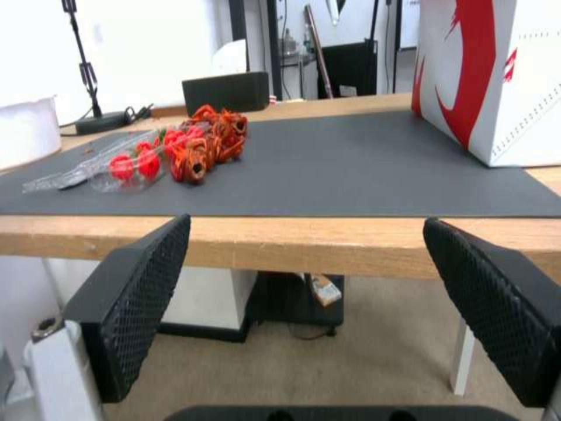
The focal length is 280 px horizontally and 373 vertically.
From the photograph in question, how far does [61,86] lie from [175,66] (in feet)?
1.590

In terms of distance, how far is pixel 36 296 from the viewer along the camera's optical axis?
122.9 centimetres

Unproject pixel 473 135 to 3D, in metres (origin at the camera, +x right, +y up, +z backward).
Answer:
(0.208, 0.063, -0.302)

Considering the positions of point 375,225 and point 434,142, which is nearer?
point 375,225

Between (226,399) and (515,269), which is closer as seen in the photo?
(515,269)

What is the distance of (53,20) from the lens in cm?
96.0

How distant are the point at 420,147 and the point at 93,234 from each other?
1.242 ft

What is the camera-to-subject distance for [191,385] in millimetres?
1111

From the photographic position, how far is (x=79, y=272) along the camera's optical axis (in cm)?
131.4

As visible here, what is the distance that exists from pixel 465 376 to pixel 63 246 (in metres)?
1.134

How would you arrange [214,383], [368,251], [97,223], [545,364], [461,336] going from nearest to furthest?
[545,364]
[368,251]
[97,223]
[461,336]
[214,383]

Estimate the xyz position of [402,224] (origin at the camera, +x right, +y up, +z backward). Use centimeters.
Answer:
(9.3, -0.7, -21.7)

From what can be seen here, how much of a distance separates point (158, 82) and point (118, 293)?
99.8 centimetres

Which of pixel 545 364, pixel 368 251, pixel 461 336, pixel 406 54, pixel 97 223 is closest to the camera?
pixel 545 364

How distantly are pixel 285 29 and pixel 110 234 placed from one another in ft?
8.110

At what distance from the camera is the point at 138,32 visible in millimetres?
904

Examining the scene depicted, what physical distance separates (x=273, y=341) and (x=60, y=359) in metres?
1.241

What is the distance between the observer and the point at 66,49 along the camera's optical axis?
982 mm

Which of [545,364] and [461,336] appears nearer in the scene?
[545,364]

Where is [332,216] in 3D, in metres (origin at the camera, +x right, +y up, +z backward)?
(0.043, -0.003, -0.241)

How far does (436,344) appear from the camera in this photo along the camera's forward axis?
115.0 cm

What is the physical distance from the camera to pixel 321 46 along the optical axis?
2665 mm

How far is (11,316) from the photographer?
3.685ft
